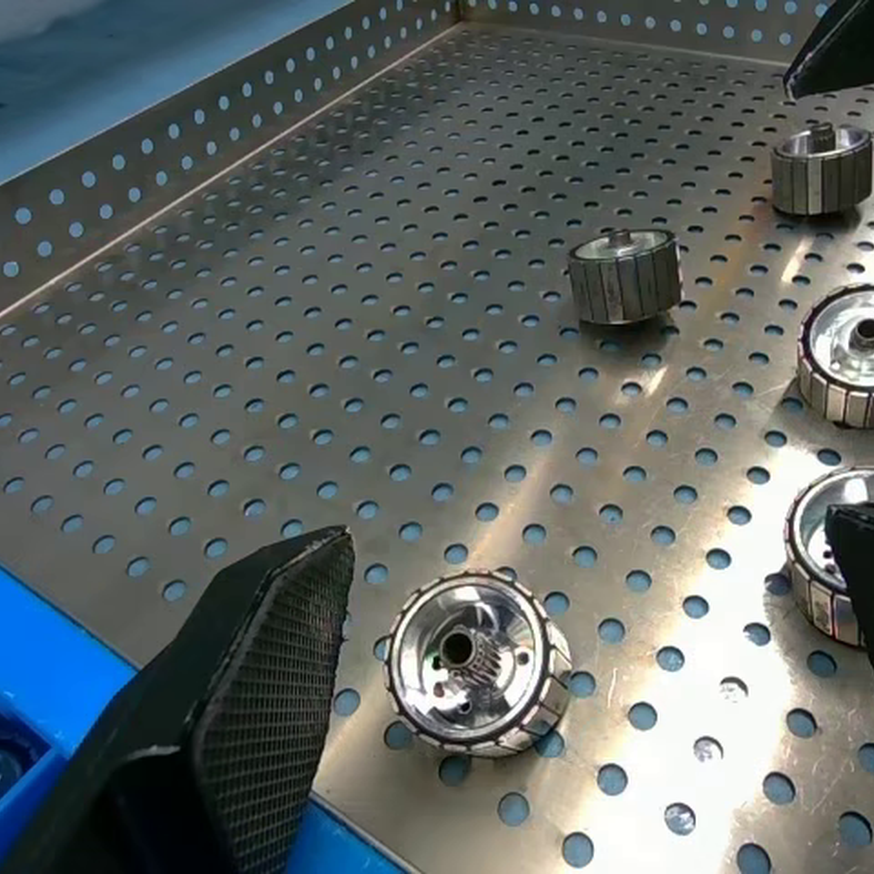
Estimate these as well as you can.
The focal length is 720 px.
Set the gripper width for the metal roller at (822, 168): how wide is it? ~3.7 cm.
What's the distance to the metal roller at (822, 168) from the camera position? ~27.8 cm.
